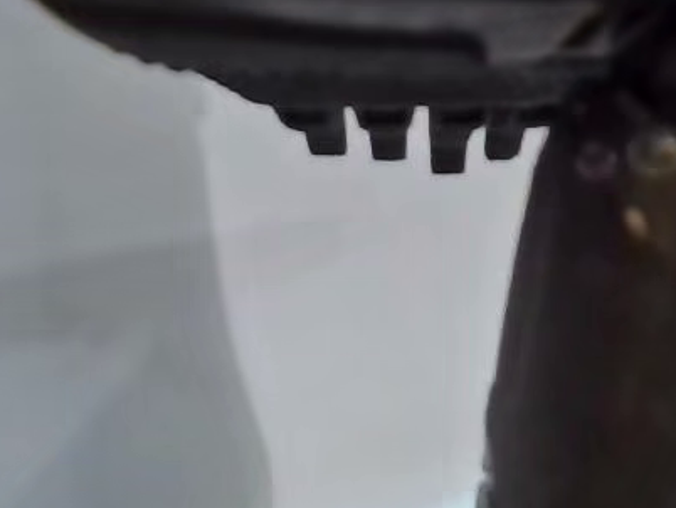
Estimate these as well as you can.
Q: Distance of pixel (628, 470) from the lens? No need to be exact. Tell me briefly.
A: Approximately 49 mm.
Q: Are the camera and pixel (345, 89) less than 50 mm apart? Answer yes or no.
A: no
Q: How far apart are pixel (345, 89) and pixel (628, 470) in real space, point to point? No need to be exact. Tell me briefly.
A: approx 56 mm
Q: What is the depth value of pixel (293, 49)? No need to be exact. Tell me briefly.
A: About 53 mm.
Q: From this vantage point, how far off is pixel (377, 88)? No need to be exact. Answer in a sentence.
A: Its depth is about 65 mm.
